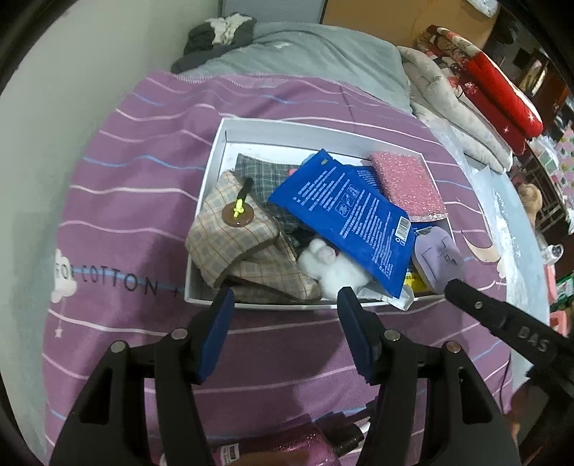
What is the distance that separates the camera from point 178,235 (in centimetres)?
17.2

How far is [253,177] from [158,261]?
0.105m

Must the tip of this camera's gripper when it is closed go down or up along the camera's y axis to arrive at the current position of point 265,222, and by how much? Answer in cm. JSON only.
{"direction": "up", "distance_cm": 4.6}

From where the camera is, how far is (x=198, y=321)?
0.274 ft

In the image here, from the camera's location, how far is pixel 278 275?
0.153m

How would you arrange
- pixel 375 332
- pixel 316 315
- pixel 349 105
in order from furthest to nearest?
1. pixel 349 105
2. pixel 316 315
3. pixel 375 332

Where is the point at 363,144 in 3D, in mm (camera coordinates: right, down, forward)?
(99, -115, 247)

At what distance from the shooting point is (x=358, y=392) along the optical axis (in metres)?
0.147

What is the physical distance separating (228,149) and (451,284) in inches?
10.25

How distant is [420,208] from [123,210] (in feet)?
0.970

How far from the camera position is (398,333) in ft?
0.239

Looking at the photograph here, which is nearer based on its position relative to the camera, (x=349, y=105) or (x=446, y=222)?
(x=446, y=222)

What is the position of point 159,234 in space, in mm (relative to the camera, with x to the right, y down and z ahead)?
(-102, -2, 161)

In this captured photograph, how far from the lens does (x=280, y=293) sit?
0.153m

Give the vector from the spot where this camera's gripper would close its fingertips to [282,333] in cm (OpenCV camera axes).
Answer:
(-0.2, 4.1, 3.1)

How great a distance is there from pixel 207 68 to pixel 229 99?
21.1 cm

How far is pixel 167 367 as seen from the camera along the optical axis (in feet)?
0.183

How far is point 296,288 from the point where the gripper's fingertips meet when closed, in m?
0.025

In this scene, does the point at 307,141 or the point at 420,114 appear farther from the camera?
the point at 420,114

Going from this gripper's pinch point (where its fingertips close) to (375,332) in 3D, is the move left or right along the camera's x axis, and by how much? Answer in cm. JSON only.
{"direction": "right", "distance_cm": 3.6}

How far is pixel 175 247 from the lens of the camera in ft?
0.550

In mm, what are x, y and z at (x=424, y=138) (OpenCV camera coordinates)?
(235, -165, 290)

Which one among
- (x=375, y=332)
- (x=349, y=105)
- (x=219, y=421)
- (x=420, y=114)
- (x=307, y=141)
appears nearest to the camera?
(x=375, y=332)

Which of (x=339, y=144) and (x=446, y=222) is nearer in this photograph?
(x=446, y=222)

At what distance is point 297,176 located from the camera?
17.5cm

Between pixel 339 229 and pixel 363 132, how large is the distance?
0.595 feet

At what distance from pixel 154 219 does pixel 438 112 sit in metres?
0.793
